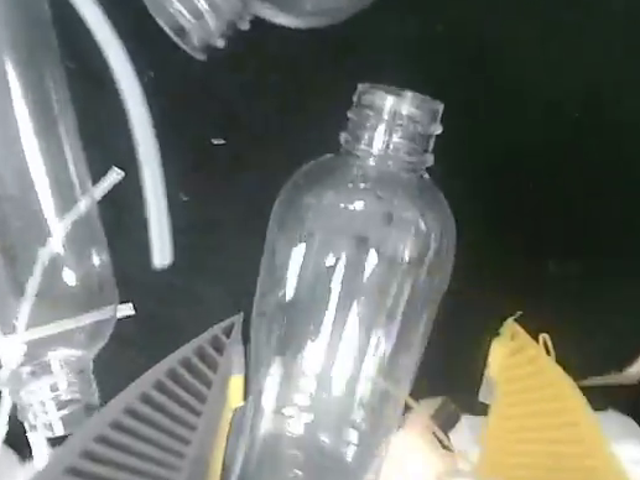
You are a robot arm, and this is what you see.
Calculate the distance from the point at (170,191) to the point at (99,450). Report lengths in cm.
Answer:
It's about 10.3 centimeters.
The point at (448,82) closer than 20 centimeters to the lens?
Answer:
Yep.
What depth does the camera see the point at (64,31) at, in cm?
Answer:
That's 17.8 centimeters.
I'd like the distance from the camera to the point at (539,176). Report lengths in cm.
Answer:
Around 16.6 centimeters.
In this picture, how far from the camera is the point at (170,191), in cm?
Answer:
Close to 18.6 centimeters.
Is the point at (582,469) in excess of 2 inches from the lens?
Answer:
Yep.
